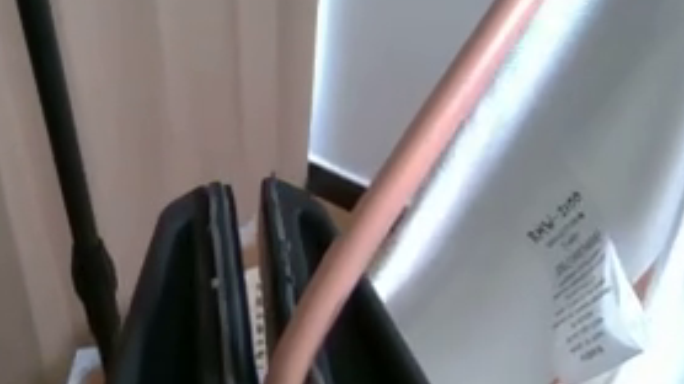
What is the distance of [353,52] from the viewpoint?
1.81 m

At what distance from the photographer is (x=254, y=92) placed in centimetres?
146.7

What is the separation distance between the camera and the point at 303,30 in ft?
5.05

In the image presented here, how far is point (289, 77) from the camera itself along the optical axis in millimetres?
1562

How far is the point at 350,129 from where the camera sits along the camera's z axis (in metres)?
1.94

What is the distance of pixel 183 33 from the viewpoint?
3.960 feet

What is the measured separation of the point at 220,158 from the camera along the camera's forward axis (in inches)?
58.02
